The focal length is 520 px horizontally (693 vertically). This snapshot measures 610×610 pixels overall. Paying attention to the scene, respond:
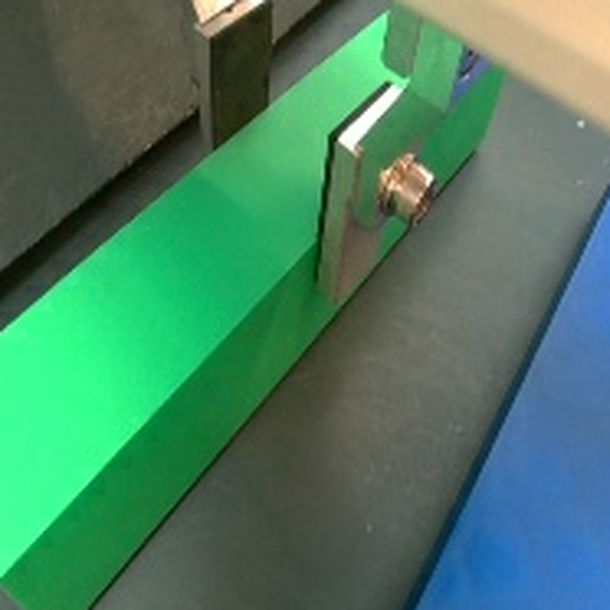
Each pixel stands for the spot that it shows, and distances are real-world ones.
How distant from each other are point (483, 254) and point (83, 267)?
0.136 metres

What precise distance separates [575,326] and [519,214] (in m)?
0.081

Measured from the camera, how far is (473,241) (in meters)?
0.192

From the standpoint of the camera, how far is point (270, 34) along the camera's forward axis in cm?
14.1

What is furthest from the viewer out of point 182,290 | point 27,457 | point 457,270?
point 457,270

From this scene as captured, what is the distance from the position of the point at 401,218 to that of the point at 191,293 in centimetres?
4.9

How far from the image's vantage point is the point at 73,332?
0.107 m

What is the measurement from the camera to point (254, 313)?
0.117 metres

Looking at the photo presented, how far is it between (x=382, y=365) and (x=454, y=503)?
0.038m

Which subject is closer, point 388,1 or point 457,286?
point 457,286

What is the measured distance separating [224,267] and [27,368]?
4.6 cm

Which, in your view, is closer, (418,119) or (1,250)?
(418,119)

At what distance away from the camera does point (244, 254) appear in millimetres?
122

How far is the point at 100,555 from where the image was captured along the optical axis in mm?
108

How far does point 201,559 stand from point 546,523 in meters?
0.079

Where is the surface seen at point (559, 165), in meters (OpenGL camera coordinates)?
(0.101, 0.042, -0.217)

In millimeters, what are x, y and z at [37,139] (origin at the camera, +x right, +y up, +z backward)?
(-88, 41, -161)

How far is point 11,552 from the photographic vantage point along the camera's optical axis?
8.5cm

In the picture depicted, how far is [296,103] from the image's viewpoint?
6.02 inches

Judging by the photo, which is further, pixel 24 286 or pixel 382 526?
pixel 24 286

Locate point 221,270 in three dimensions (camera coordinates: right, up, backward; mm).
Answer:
(-20, 6, -119)

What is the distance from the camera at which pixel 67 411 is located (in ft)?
0.323

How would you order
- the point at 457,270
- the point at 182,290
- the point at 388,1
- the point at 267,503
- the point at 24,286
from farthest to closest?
the point at 388,1
the point at 457,270
the point at 24,286
the point at 267,503
the point at 182,290
